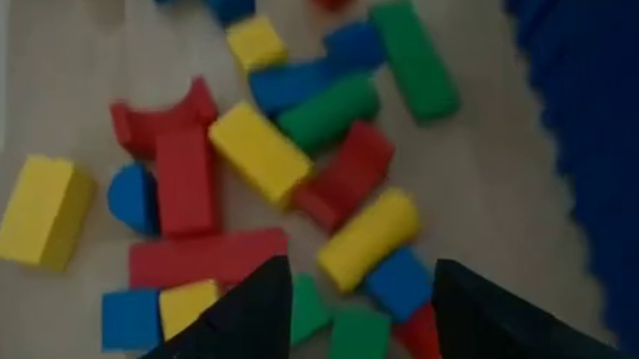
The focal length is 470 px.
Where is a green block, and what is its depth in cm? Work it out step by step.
Location: (427, 85)
Edge pixels: (393, 69), (434, 49)
Size in pixels = sqrt((434 - 393)**2 + (69 - 49)**2) = 46 px
True size ~ 3.1 cm
Distance from the camera = focal length * true size / size in pixels = 470 * 3.1 / 46 = 31.7 cm
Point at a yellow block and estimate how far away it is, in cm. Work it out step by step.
Location: (55, 186)
Edge pixels: (26, 263), (65, 161)
Size in pixels = sqrt((65 - 26)**2 + (263 - 161)**2) = 109 px
True size ~ 6.1 cm
Distance from the camera = focal length * true size / size in pixels = 470 * 6.1 / 109 = 26.3 cm
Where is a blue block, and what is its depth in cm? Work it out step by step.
Location: (131, 333)
Edge pixels: (130, 290), (132, 350)
Size in pixels = sqrt((132 - 130)**2 + (350 - 290)**2) = 60 px
True size ~ 3.1 cm
Distance from the camera = focal length * true size / size in pixels = 470 * 3.1 / 60 = 24.3 cm
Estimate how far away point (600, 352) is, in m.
0.064
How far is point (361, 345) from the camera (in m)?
0.238
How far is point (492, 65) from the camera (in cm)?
32.2
